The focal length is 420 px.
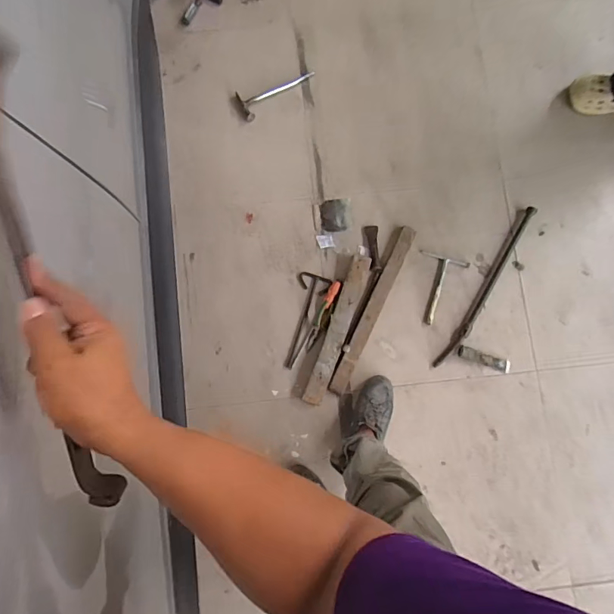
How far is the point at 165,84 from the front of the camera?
4.271ft

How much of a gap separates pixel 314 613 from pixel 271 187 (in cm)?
114.5

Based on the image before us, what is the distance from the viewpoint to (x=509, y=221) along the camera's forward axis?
1268mm

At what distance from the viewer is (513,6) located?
1.313m

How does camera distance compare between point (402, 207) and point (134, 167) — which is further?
point (402, 207)

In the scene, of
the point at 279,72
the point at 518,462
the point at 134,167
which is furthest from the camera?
the point at 279,72

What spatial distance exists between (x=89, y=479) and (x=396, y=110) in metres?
1.275

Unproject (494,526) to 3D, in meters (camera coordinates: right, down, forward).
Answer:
(0.514, 0.604, 1.167)

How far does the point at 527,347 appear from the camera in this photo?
124.9 centimetres

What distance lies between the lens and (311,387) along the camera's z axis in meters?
1.196

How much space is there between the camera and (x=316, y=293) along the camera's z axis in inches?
49.33

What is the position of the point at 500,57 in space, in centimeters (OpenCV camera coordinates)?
(58.6, -75.6, 128.4)

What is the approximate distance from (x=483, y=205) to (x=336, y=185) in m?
0.445

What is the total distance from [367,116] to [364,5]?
37.5 centimetres

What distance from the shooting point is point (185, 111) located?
128.9cm

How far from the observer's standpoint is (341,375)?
1209mm

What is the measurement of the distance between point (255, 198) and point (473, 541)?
115.3 cm

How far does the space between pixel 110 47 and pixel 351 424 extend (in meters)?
1.031

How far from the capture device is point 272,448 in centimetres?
121.0

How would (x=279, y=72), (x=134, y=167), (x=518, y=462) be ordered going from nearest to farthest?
1. (x=134, y=167)
2. (x=518, y=462)
3. (x=279, y=72)

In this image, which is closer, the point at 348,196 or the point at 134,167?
the point at 134,167

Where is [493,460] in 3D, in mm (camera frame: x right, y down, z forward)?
(527, 435, 1199)
